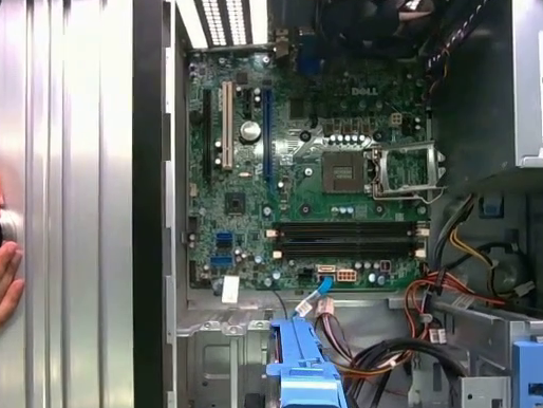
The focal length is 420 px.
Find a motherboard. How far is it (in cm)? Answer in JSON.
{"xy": [312, 171], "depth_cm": 42.9}
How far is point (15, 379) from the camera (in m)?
0.440
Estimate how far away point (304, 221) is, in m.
0.430
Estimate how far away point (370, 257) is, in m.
0.426
